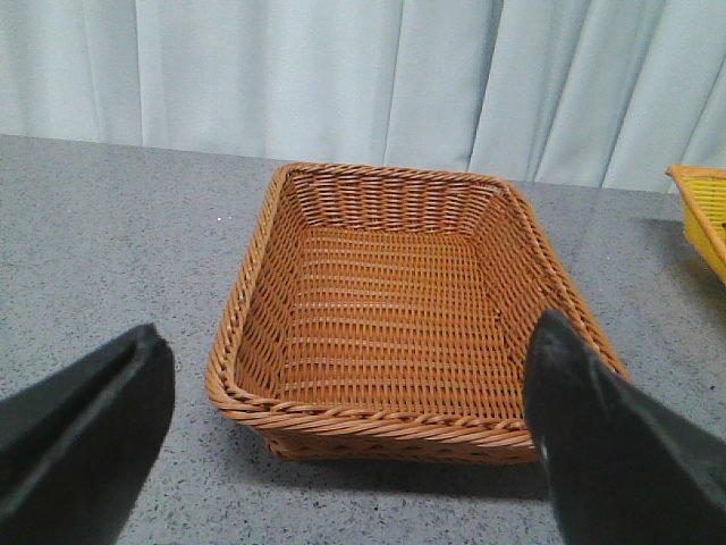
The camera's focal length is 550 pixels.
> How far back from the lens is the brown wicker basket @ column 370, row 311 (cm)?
44.9 cm
